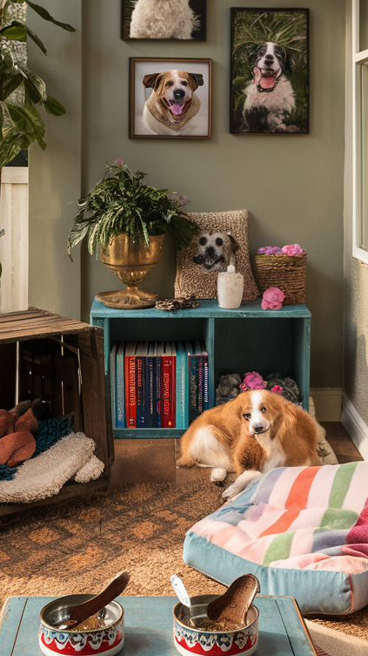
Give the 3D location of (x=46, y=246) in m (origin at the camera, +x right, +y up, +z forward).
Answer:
(-0.64, 0.38, 4.02)

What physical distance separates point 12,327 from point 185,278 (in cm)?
123

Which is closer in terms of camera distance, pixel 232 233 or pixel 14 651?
pixel 14 651

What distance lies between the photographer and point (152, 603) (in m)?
1.75

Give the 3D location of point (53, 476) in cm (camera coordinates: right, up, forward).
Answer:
(-44, -50, 291)

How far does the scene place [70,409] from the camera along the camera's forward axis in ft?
11.1

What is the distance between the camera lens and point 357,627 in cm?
215

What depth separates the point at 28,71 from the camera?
12.4 ft

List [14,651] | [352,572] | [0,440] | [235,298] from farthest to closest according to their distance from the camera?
1. [235,298]
2. [0,440]
3. [352,572]
4. [14,651]

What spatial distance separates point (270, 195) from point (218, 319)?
621 millimetres

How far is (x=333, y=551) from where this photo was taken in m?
2.31

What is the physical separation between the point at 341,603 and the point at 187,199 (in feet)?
7.70

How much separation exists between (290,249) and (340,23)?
3.47ft

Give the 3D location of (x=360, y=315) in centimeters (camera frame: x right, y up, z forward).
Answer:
(76, 5, 382)

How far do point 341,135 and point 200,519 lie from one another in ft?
6.76

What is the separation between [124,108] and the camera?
13.3 feet

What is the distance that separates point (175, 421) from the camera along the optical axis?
12.4ft

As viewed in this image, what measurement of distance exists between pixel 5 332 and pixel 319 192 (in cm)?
185

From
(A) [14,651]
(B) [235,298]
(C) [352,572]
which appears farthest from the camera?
(B) [235,298]

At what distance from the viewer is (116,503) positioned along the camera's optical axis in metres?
3.00

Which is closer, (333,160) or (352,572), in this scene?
(352,572)

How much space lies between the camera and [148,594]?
2289 mm
